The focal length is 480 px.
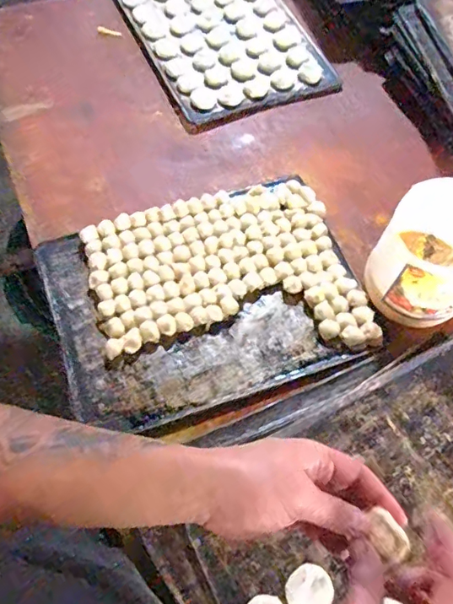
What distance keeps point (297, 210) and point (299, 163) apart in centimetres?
13.3

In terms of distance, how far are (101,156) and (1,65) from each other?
1.108ft

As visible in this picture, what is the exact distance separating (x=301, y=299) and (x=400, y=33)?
0.58m

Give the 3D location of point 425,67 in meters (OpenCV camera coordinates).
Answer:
(0.358, -0.420, 0.853)

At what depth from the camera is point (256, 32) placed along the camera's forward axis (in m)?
0.97

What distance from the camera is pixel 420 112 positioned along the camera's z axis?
843mm

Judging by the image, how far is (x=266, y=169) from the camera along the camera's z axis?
83.1 centimetres

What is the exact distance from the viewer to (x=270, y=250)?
73.3cm

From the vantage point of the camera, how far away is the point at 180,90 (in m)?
0.88

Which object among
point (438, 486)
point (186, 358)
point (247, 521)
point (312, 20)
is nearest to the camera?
point (247, 521)

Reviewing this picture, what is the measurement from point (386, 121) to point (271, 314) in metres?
0.45

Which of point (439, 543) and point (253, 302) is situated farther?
point (253, 302)

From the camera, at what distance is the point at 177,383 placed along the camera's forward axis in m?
0.65

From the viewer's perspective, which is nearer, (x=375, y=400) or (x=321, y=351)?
(x=375, y=400)

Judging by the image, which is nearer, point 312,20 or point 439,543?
point 439,543

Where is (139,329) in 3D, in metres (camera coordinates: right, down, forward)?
(-0.120, 0.038, 0.666)

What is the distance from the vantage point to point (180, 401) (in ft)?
2.08

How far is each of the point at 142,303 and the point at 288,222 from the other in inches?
10.28

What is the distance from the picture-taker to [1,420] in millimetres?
356

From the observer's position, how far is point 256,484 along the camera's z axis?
34.2cm

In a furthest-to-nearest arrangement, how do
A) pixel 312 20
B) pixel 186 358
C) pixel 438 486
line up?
pixel 312 20
pixel 186 358
pixel 438 486

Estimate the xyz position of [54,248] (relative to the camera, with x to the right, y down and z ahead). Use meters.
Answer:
(-0.259, -0.081, 0.723)

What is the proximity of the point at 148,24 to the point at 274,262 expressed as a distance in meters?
0.59
